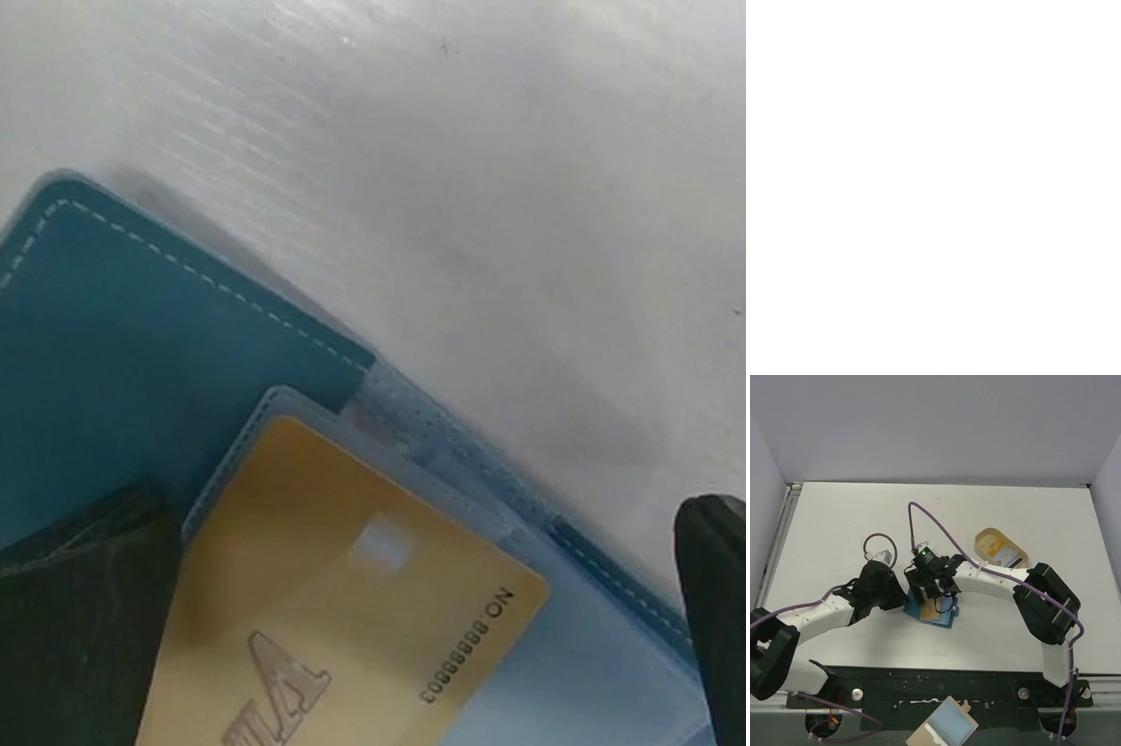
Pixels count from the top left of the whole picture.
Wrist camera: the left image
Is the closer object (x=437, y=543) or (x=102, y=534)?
(x=102, y=534)

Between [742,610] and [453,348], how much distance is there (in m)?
0.06

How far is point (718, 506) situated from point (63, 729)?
0.294ft

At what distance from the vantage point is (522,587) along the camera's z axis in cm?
15.2

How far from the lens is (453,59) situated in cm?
14.2

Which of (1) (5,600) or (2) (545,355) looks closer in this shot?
(1) (5,600)

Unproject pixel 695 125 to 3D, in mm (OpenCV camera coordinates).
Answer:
(50, -38, 143)

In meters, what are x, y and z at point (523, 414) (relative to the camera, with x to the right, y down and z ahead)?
(0.026, 0.007, 0.161)

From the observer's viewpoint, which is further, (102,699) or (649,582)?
(649,582)

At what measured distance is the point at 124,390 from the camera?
0.14 m

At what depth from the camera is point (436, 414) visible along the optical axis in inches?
6.31

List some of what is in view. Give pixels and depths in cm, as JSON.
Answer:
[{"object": "gold credit card", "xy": [320, 684], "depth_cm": 15.7}]

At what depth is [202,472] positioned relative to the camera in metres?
0.15

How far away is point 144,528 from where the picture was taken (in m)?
0.13

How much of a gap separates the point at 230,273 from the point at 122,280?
0.02m

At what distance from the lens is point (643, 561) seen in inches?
6.62

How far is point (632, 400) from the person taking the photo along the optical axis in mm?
158
